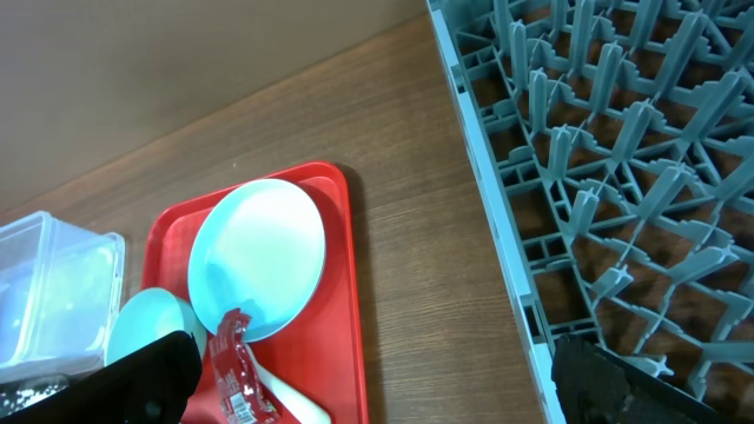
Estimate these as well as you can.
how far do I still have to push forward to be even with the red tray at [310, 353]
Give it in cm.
21.6 cm
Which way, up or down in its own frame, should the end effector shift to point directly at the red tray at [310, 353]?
down
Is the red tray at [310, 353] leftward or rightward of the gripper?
left
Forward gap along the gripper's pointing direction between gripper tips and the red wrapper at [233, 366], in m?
0.206 m
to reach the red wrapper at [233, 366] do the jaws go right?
no
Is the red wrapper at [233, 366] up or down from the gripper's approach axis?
down
